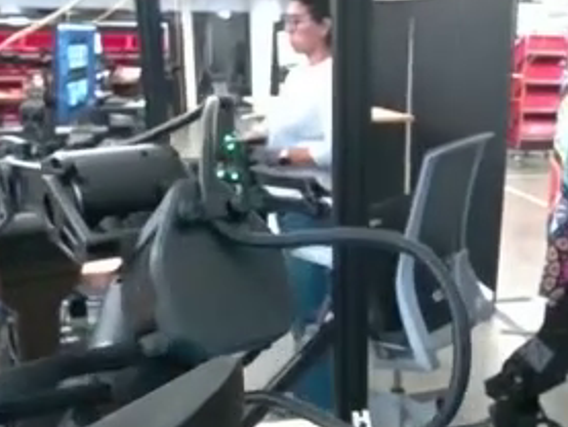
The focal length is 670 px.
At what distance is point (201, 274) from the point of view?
28.9cm

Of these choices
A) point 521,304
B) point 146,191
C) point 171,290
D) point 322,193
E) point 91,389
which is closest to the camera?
point 171,290

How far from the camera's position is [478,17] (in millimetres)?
3366

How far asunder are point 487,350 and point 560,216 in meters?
0.831

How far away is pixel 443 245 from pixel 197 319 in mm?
1868

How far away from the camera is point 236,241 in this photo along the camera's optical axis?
0.302 metres

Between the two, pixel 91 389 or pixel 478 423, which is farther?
pixel 478 423

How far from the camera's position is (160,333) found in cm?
27.9

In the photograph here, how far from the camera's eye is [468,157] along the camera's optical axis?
6.658ft

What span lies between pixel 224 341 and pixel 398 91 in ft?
13.457

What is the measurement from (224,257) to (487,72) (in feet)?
10.588

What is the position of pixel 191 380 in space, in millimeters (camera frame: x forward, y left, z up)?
(97, 13, -24)

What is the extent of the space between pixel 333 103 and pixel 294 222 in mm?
1282

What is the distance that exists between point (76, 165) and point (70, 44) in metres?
3.030

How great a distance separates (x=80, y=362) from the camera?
12.83 inches

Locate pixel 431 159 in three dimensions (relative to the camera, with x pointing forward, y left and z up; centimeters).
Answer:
(184.4, -41.5, 15.1)

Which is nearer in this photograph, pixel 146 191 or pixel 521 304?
pixel 146 191

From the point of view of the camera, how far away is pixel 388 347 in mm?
2057

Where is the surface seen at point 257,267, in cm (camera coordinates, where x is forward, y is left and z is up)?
(30.4, 1.1, -2.5)

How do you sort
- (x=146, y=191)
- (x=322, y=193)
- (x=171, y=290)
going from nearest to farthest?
(x=171, y=290) → (x=146, y=191) → (x=322, y=193)

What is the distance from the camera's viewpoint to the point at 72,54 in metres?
3.198

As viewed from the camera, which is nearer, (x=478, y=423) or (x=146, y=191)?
(x=146, y=191)

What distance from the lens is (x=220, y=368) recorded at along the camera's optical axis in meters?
0.100
